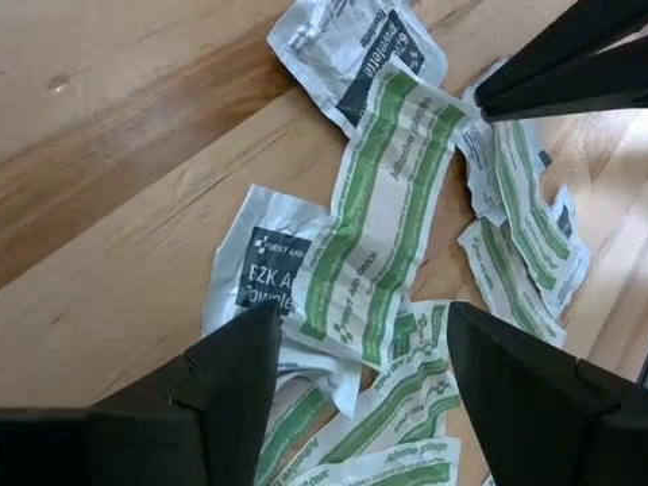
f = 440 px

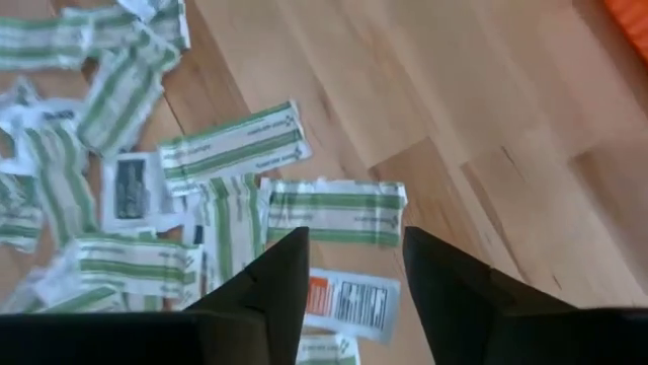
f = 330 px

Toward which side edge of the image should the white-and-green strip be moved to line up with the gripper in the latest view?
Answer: right
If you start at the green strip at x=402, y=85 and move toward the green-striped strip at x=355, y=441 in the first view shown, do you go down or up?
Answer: down
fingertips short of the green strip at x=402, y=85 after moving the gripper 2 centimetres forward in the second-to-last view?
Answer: Yes
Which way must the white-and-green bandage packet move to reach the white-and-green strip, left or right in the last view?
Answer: right
